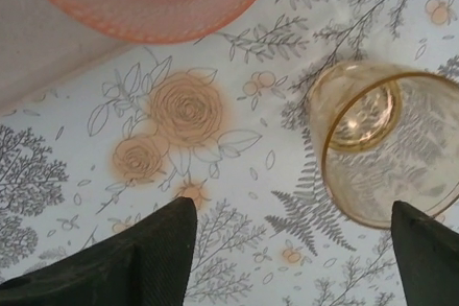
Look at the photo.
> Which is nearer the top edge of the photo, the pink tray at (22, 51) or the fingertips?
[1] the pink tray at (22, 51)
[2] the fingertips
[1]
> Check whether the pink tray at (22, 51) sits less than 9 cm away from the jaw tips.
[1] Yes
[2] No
[2]
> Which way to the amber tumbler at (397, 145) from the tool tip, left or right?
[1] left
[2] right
[2]
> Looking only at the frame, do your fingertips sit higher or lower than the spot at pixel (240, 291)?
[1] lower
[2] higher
[2]
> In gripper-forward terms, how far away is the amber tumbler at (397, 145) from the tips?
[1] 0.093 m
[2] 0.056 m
[1]
